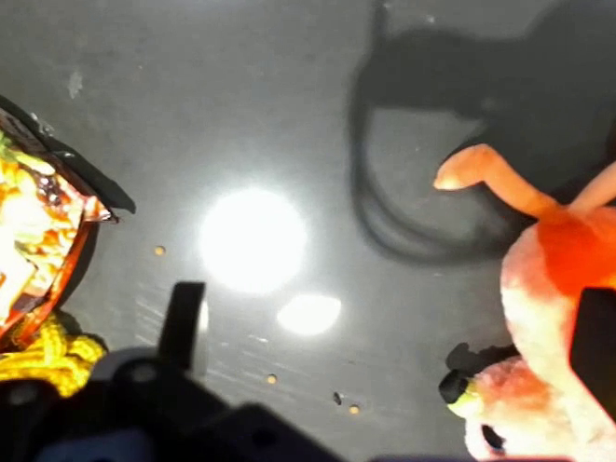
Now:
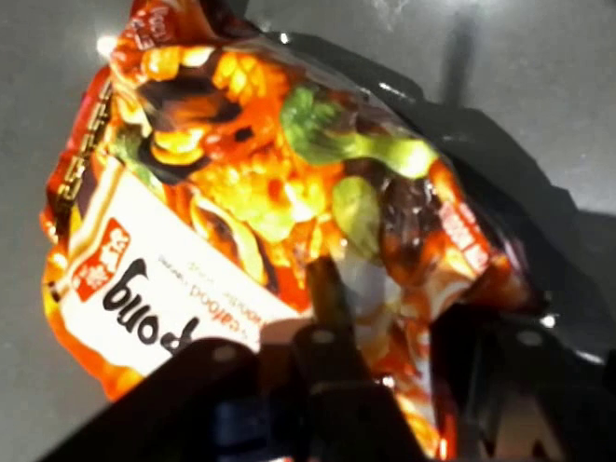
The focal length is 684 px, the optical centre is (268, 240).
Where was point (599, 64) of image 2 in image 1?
[157, 130]
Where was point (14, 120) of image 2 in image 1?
out of view
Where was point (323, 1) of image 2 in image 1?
[43, 78]
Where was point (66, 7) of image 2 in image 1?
out of view
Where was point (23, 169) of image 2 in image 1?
out of view
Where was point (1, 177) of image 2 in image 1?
out of view
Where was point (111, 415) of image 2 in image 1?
on the gripper
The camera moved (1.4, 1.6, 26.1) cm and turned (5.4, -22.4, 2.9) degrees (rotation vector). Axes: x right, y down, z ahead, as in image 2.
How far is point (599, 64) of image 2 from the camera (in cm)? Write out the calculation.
Same point in image 1: (157, 130)
Lens distortion: small
Without the rotation = (157, 130) rotated by (-5.4, 22.4, -2.9) degrees = (424, 194)
Parallax in x = 424 - 599 = -175 px
Pixels from centre = 424 - 268 = 156 px
Depth = (focal length * move right - pixels from centre * move ahead) / parallax = (684 * 1.4 - 156 * 26.1) / (-175) = (957.6 - 4071.6) / (-175) = -3114 / (-175) = 17.8 cm
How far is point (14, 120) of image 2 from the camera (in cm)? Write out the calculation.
Same point in image 1: out of view, so can't triangulate
Estimated depth: about 28.5 cm
